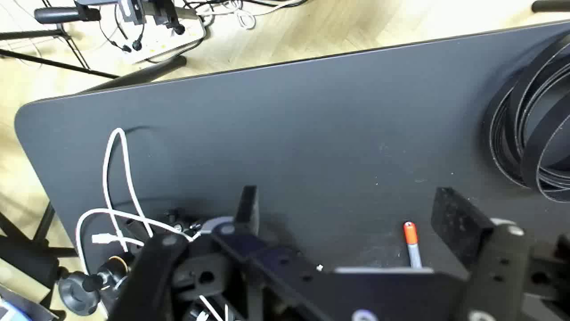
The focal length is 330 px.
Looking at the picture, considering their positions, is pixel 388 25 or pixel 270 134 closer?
pixel 270 134

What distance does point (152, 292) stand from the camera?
0.279 feet

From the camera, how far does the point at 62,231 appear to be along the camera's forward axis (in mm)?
1625

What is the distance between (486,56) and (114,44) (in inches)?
50.65

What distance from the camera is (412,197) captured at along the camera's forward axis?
556 millimetres

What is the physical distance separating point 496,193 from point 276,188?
14.47 inches

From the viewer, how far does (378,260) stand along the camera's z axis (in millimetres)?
615

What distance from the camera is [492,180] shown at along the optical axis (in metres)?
0.538

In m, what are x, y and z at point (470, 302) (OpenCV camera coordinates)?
(0.042, 0.032, 0.074)

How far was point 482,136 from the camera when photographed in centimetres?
50.7

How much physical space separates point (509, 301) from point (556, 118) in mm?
457

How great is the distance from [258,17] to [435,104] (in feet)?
3.037

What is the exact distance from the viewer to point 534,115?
1.577 feet

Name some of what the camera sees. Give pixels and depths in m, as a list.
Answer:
- marker [411,243]: 0.574 m

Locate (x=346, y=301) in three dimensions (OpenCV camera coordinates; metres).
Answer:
(0.014, 0.032, 0.074)

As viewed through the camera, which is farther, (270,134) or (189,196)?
(189,196)

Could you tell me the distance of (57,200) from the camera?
59.0cm

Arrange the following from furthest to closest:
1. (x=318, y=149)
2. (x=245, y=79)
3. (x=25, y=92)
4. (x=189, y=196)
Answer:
(x=25, y=92) → (x=189, y=196) → (x=318, y=149) → (x=245, y=79)
